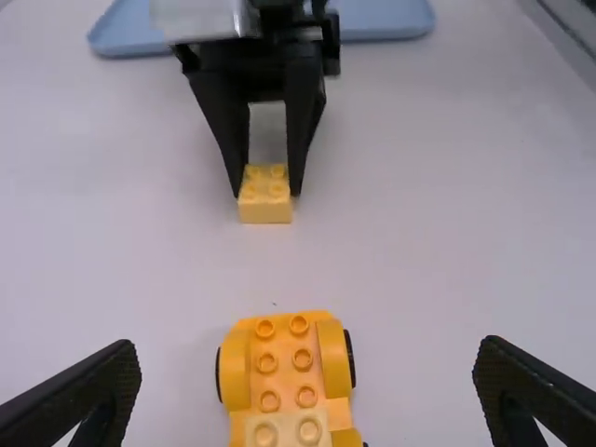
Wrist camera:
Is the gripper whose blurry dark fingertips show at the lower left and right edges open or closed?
It is open.
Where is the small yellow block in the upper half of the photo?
It is between the two black fingers of the gripper at the top of the photo.
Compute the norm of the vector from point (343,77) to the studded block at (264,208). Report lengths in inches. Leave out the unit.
7.2
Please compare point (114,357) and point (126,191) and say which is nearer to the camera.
point (114,357)
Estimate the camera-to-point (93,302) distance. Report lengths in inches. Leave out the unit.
8.3
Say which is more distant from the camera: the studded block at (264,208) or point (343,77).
point (343,77)
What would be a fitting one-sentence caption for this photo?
A black robot gripper holds a small yellow block above a pale surface, with an orange wheeled toy brick piece in the foreground.
